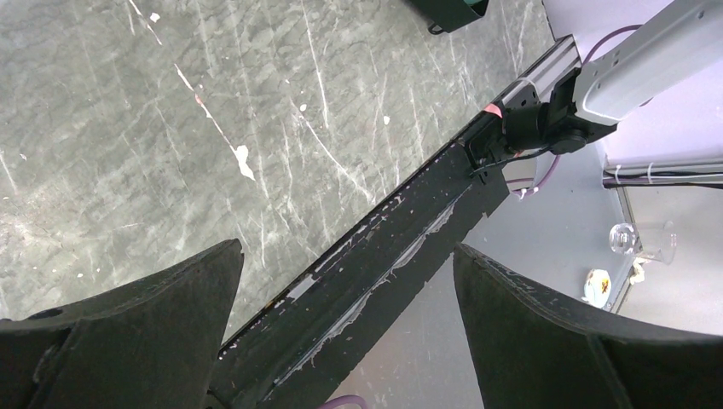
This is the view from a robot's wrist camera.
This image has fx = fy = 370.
| the surface at (87, 375) camera range | 0.066 m |
| sensor-to-surface at (426, 40) distance | 0.468 m |
| nearer the camera, the surface at (470, 27) or the surface at (367, 39) | The surface at (367, 39) |
| distance from camera to the surface at (20, 115) | 0.248 m |
| the surface at (81, 341) depth | 0.065 m |
| camera-to-surface at (551, 370) distance | 0.072 m |
